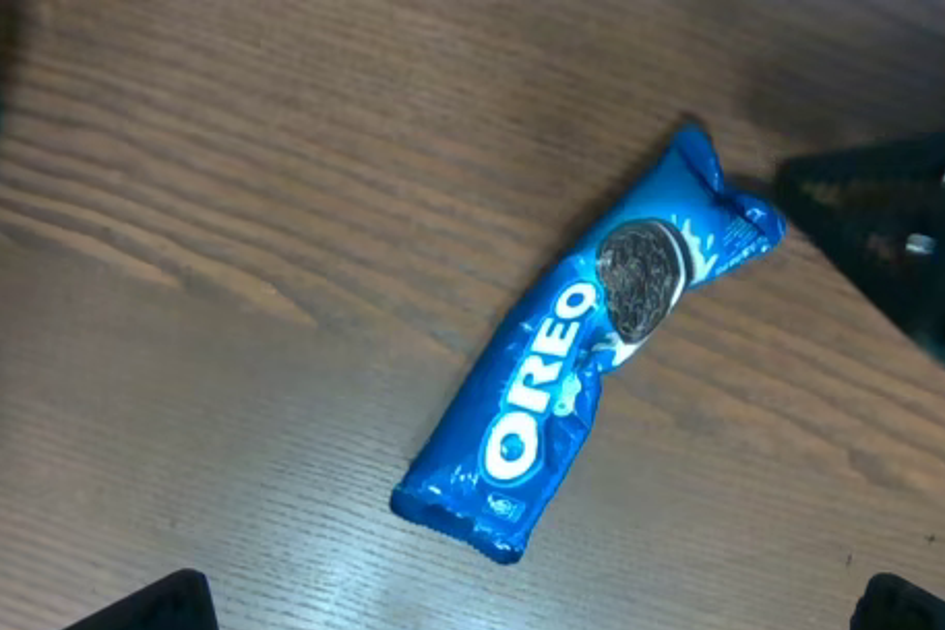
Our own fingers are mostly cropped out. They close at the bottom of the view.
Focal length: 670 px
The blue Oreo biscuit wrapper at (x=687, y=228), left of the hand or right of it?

Right, judging by the image.

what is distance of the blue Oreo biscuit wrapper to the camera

It's roughly 261 millimeters from the lens.

